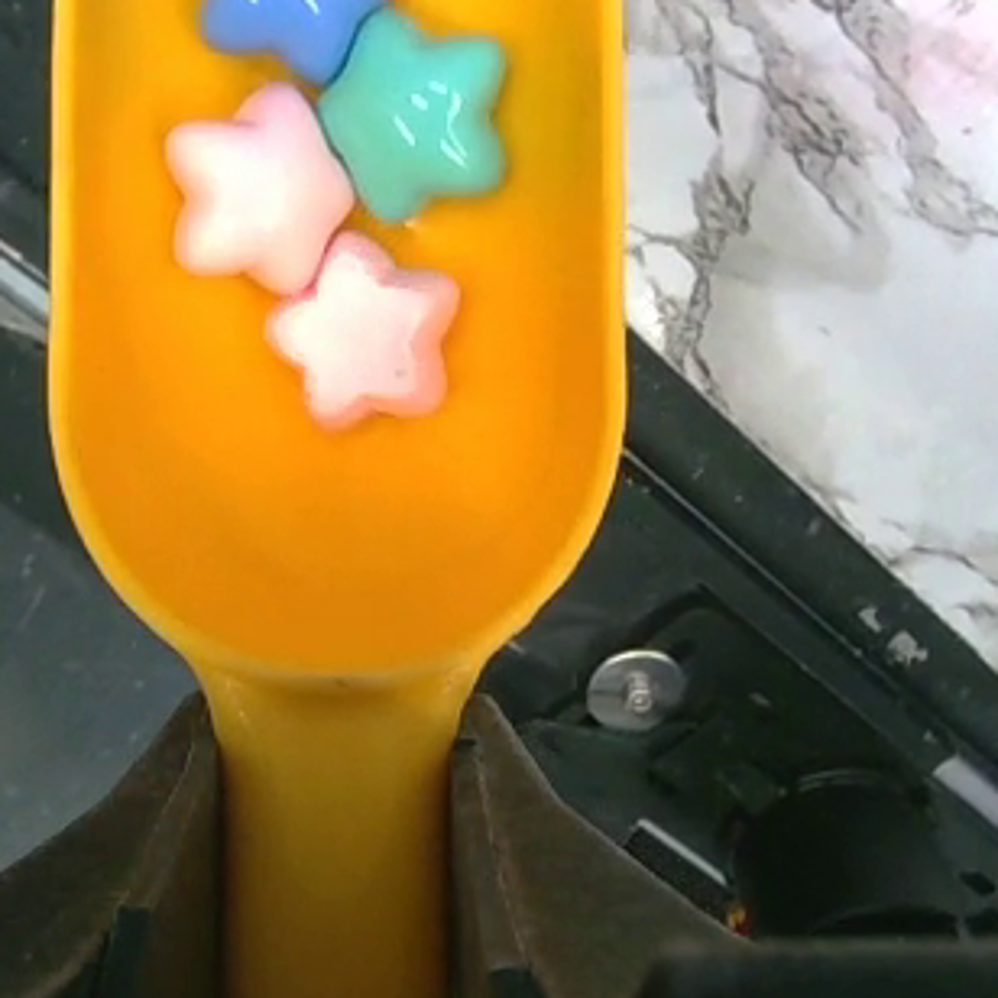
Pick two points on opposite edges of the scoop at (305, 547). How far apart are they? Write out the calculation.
True size ~ 4.9 cm
Endpoints: (89, 547), (581, 547)
Size in pixels = 581 - 89 = 492 px
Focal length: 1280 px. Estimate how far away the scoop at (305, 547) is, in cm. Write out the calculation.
Distance from the camera = focal length * true size / size in pixels = 1280 * 4.9 / 492 = 12.7 cm
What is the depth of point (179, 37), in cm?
13.9
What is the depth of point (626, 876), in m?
0.092
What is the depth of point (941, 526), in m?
0.355
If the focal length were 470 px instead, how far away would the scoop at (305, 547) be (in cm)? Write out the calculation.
Distance from the camera = focal length * true size / size in pixels = 470 * 4.9 / 492 = 4.7 cm
